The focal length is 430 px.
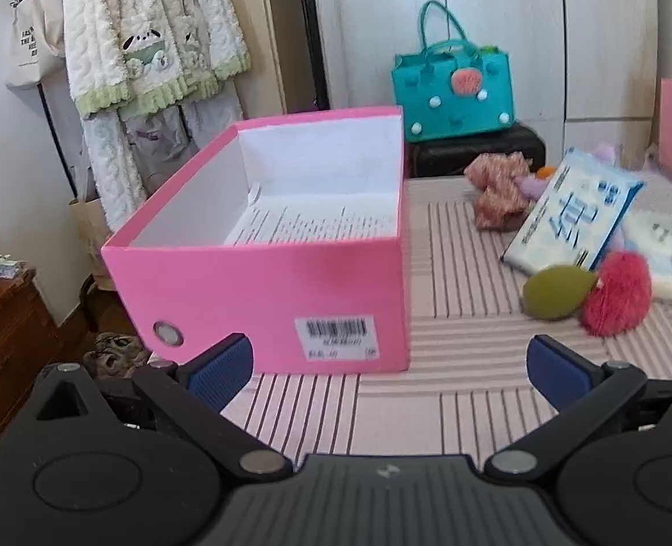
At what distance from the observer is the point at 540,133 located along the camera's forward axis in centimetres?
114.2

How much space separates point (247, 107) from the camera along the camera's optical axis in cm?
129.7

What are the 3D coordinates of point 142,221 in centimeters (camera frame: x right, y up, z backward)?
(-15.3, 3.8, -31.1)

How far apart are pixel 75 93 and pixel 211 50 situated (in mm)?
455

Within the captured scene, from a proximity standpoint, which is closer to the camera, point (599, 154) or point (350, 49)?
point (599, 154)

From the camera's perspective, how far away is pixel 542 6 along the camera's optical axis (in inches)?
36.09

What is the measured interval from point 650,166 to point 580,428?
1409mm

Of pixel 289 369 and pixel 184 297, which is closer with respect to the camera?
pixel 184 297

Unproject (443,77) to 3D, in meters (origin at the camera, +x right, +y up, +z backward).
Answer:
(0.248, 0.462, -0.917)

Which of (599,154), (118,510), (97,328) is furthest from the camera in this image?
(97,328)

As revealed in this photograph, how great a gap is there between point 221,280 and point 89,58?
77.4cm

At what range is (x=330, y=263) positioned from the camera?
0.236 metres

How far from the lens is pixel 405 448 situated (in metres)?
0.238

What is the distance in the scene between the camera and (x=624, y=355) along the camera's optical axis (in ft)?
0.832

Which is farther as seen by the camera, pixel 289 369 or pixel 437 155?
pixel 437 155

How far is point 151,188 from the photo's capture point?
1.527m

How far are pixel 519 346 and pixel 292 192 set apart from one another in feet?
1.116

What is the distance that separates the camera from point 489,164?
40.6 centimetres

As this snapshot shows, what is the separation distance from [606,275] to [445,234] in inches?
7.27

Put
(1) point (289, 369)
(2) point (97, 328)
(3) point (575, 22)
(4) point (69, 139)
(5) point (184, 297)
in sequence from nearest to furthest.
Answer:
(5) point (184, 297), (1) point (289, 369), (3) point (575, 22), (4) point (69, 139), (2) point (97, 328)

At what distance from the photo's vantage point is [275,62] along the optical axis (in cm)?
120.2

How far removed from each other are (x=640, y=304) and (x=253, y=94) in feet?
4.175

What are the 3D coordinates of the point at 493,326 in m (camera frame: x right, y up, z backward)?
(0.118, -0.042, -0.308)
